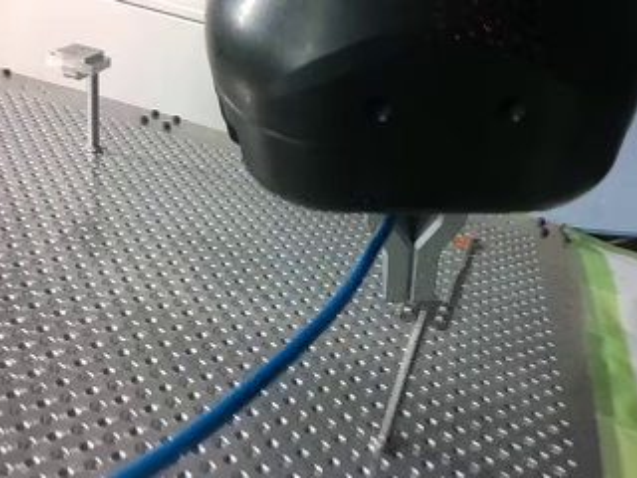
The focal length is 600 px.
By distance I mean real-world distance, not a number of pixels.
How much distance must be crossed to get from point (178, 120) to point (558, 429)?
617mm

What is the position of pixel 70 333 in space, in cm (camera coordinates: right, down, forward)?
(-17.4, 6.7, 44.1)

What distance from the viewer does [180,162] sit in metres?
0.72

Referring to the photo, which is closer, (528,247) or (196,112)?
(528,247)

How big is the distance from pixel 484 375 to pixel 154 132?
0.52 meters

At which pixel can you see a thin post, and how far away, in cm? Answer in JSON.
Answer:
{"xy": [407, 365], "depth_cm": 36.5}

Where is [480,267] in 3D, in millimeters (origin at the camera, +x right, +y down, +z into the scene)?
(174, 31, 636)

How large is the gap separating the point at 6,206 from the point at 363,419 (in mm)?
381

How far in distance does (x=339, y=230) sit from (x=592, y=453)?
334 millimetres

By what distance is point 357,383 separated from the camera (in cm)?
44.4

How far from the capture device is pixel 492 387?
18.39 inches

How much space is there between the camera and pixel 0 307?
0.45 meters

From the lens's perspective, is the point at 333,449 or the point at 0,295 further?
the point at 0,295

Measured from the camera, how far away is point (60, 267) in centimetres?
50.7

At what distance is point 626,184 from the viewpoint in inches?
33.27

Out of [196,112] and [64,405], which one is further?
[196,112]

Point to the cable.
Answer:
(285,359)

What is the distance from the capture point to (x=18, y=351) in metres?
0.42

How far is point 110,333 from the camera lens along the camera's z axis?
0.45 metres
